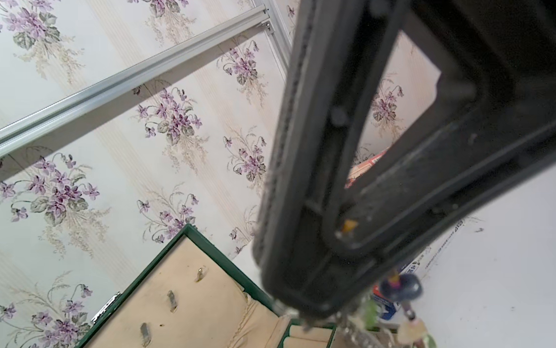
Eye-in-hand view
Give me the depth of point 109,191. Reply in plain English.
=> Estimated at 64.1cm.
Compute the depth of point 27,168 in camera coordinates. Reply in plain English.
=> Looks like 57.6cm.
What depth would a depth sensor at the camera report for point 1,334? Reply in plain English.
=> It's about 54.7cm away.
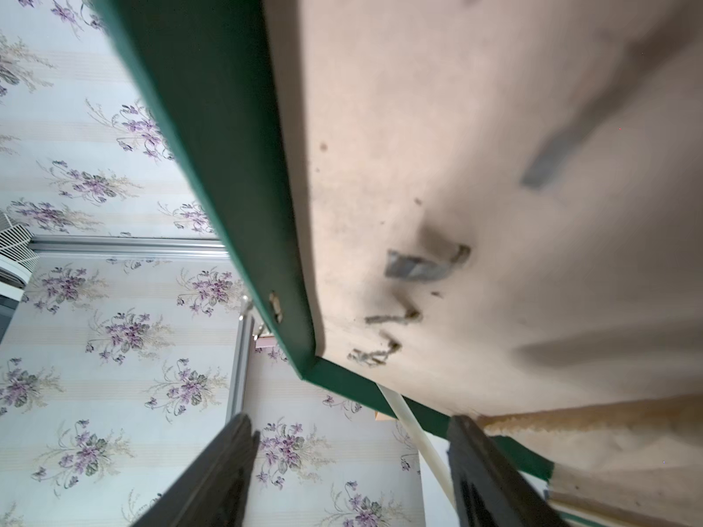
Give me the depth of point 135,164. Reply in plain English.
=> Estimated at 56.2cm.
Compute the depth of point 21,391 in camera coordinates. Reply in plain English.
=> Looks like 63.8cm.
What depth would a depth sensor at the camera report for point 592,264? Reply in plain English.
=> It's about 6.3cm away.
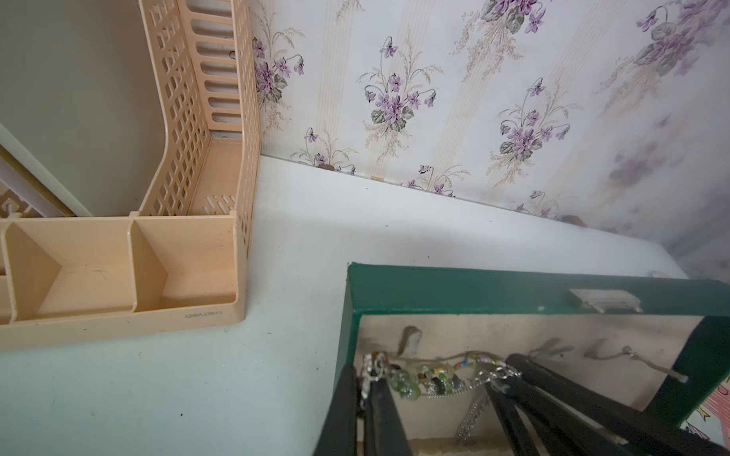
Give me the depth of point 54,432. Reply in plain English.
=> Estimated at 20.8cm.
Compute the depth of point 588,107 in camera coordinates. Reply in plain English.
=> Looks like 42.1cm.
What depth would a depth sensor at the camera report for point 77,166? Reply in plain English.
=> It's about 21.7cm away.
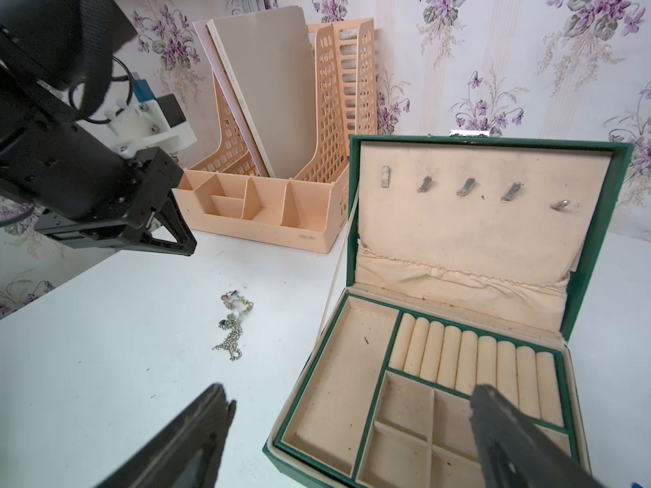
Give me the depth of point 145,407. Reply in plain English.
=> Estimated at 32.7cm.
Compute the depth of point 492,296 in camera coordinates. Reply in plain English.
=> Looks like 27.4cm.
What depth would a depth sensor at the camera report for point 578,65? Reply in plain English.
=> It's about 37.6cm away.
